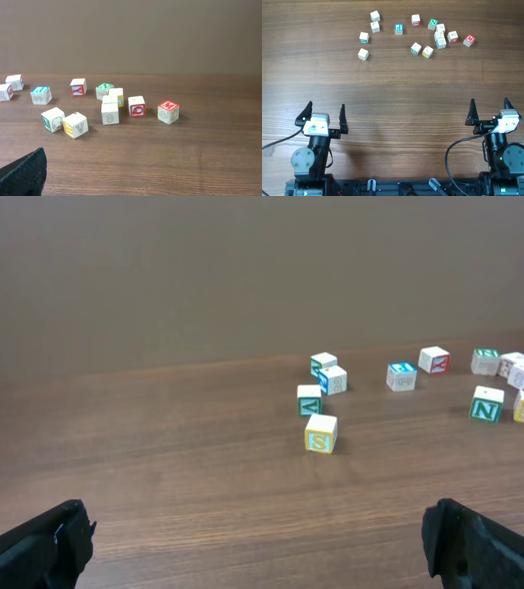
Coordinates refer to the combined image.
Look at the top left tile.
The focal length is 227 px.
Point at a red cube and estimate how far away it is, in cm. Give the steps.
Location: (168, 112)
Opposite edges: (168, 100), (168, 123)
Apparent span = 123 - 100 = 23 px
True span ~ 4.3 cm
Distance from the camera = focal length * true span / apparent span = 227 * 4.3 / 23 = 42.4 cm
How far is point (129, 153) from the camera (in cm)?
35.5
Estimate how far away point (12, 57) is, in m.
0.625
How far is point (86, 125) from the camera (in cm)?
39.6
